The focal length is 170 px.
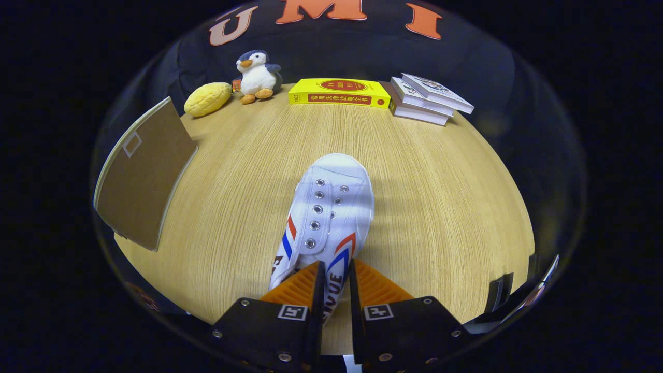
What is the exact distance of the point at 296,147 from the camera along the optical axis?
0.860 ft

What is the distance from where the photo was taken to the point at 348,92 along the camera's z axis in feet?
1.132

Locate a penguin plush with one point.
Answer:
[257, 75]

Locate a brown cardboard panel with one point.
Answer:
(142, 171)

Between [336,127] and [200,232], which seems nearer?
[200,232]

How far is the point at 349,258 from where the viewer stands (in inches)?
5.28

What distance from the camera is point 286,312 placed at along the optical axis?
6.3 centimetres

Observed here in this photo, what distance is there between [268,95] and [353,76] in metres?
0.357

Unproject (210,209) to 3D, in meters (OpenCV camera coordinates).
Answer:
(-0.179, 0.026, 0.191)

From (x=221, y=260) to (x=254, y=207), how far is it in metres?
0.088

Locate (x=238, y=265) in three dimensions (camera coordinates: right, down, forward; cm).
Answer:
(-11.0, 9.2, 15.1)

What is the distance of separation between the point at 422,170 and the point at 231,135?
37.6cm

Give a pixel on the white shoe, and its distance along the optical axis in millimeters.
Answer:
(326,217), 145 millimeters

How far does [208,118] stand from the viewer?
0.367m

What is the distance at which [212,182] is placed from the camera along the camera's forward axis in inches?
8.62

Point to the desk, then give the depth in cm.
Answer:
[440,197], 21.1 cm

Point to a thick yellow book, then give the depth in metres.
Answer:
(339,92), 0.344 metres

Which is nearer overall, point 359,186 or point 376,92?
point 359,186

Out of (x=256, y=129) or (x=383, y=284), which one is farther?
(x=256, y=129)

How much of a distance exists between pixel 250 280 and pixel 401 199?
0.210 m

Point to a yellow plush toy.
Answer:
(208, 98)

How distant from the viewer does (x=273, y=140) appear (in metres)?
0.275

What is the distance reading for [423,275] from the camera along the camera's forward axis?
0.486 feet
